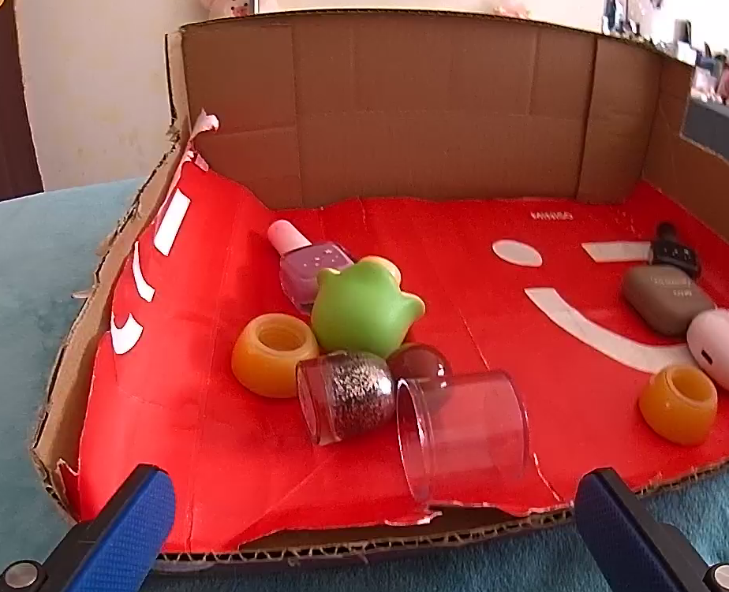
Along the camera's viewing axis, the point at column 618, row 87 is 30.5 cm out.
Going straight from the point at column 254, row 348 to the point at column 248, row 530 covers 6.9 cm.
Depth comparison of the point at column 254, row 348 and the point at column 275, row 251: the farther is the point at column 275, row 251.
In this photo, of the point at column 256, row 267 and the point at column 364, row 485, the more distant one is the point at column 256, row 267.
